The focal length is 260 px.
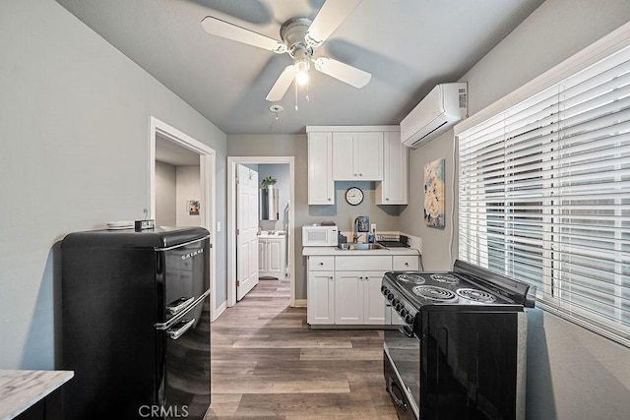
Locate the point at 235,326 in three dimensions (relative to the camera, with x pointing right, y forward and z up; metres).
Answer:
(-0.94, 3.07, -1.37)

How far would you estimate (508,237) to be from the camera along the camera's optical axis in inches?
61.4

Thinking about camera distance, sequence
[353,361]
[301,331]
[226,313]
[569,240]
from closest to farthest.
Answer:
[569,240], [353,361], [301,331], [226,313]

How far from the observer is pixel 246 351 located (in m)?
2.54

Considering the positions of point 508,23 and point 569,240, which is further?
point 508,23

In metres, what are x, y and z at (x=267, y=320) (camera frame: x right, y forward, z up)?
(-0.59, 3.22, -1.36)

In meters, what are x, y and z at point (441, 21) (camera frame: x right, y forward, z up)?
(0.69, 1.43, 1.04)

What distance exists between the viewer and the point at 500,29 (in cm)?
149

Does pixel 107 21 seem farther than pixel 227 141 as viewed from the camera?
No

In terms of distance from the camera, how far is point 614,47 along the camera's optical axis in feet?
3.09

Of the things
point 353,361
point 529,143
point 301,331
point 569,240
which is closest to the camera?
point 569,240

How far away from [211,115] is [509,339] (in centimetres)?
315

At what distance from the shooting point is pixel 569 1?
116 centimetres

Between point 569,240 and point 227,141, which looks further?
point 227,141

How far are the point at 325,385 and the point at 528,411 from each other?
128 cm

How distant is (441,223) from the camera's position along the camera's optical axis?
2.36 m

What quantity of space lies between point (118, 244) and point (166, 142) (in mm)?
2794

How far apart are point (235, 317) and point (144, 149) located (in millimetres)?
2292

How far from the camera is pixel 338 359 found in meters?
2.40

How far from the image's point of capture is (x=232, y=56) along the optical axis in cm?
175

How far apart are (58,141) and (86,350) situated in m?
1.06

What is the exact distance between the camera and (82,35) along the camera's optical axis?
1.45 metres

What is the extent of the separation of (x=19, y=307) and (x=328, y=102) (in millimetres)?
2488
